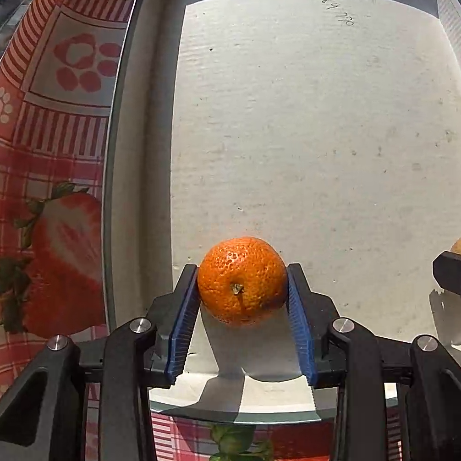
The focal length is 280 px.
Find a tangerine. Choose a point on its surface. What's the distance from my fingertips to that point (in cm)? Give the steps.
Where the fingertips would meet: pixel (243, 272), depth ≈ 13.1 cm
Tangerine: pixel (241, 275), depth ≈ 10.1 cm
Ahead = object depth - fingertip depth = 10.1 - 13.1 = -3.0 cm
Right of the fingertips ≈ 0.0 cm
Down from the fingertips ≈ -0.7 cm
Total distance = sqrt(ahead^2 + right^2 + down^2) = sqrt((-3.0)^2 + 0.0^2 + (-0.7)^2) = 3.1 cm
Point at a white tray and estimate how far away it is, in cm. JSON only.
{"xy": [341, 124], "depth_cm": 13.7}
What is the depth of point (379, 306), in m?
0.124
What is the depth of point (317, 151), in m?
0.136
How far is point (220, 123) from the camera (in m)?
0.142
